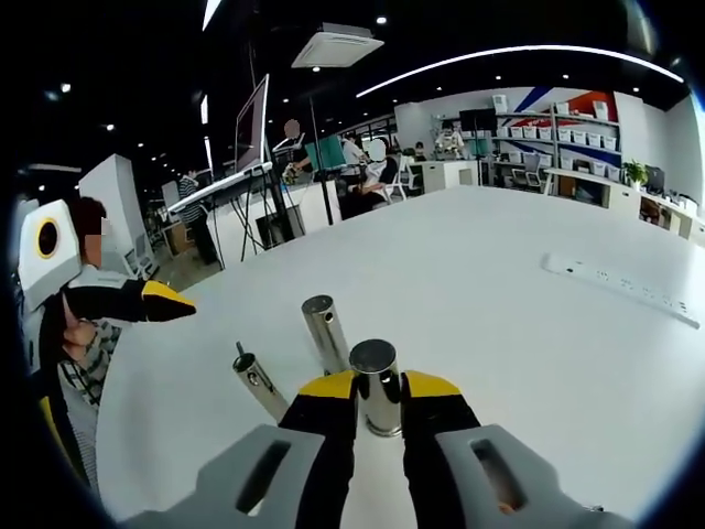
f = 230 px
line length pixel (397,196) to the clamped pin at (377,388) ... 258cm
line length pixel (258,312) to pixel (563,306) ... 34cm
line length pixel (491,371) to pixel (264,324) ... 22cm
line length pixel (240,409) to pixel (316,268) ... 23cm
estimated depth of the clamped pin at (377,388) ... 9cm
